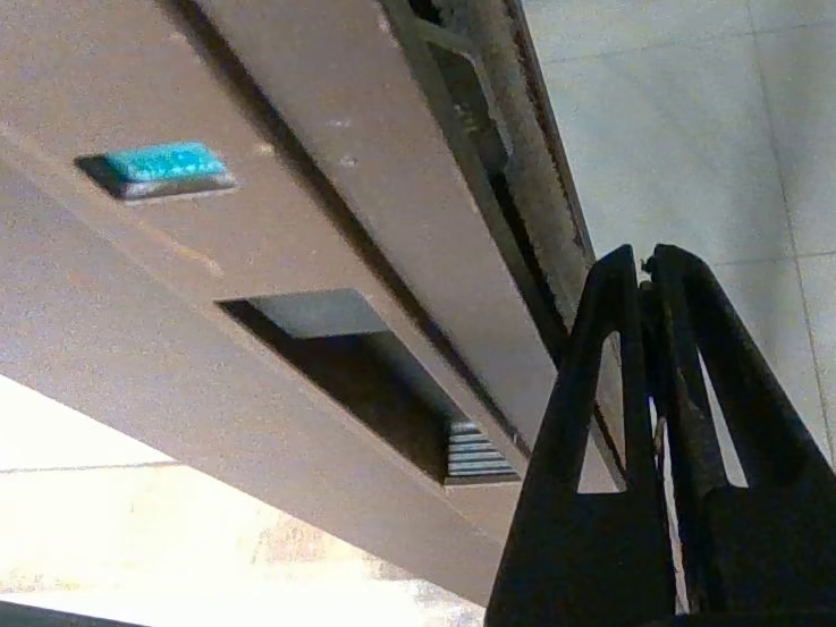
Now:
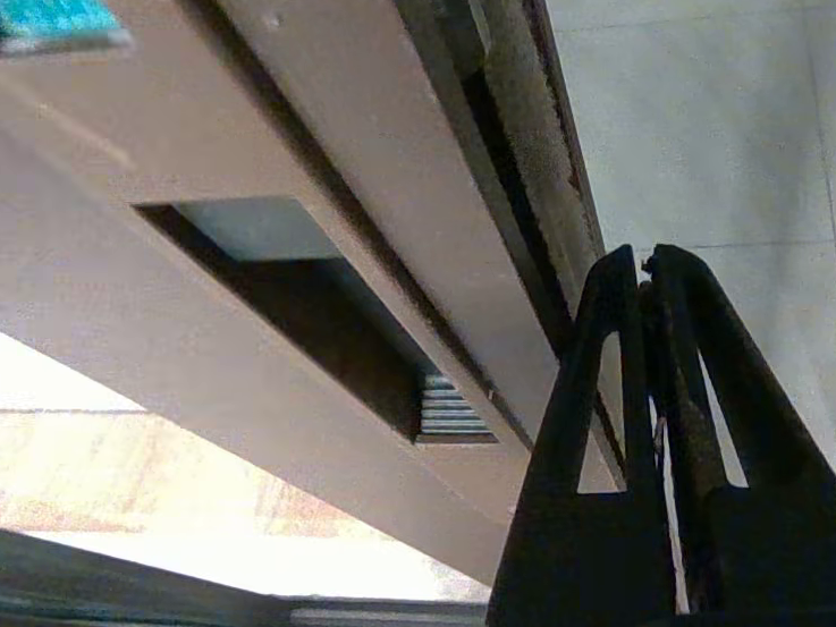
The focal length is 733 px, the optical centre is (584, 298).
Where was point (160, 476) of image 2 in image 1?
[139, 530]
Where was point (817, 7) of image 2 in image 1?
[766, 31]
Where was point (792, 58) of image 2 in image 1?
[744, 81]
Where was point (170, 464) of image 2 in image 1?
[149, 517]
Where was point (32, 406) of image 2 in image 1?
[8, 467]
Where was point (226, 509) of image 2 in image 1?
[206, 559]
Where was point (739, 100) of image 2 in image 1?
[695, 125]
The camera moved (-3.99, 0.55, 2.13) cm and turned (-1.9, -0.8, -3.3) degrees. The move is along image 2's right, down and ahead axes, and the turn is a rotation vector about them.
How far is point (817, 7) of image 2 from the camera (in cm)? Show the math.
Match in image 1: (766, 31)
Lens distortion: small
With the camera's turn undone = (766, 31) rotated by (1.9, 0.8, 3.3) degrees = (795, 14)
Parallax in x = 795 − 817 = -22 px
Pixels from centre = 795 − 584 = 211 px
Depth = (focal length × move right − pixels from centre × move ahead) / parallax = (733 × (-3.99) − 211 × 2.13) / (-22) = (-2924.67 − 449.43) / (-22) = -3374.1 / (-22) = 153.4 cm
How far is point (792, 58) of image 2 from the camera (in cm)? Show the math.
Match in image 1: (744, 81)
Lens distortion: small
With the camera's turn undone = (744, 81) rotated by (1.9, 0.8, 3.3) degrees = (770, 64)
Parallax in x = 770 − 792 = -22 px
Pixels from centre = 770 − 584 = 186 px
Depth = (focal length × move right − pixels from centre × move ahead) / parallax = (733 × (-3.99) − 186 × 2.13) / (-22) = (-2924.67 − 396.18) / (-22) = -3320.85 / (-22) = 150.9 cm
